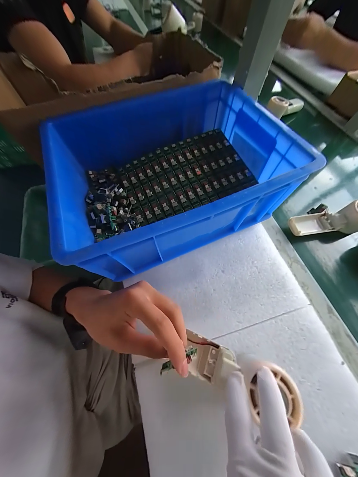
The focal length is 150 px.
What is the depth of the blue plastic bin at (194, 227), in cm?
26.6
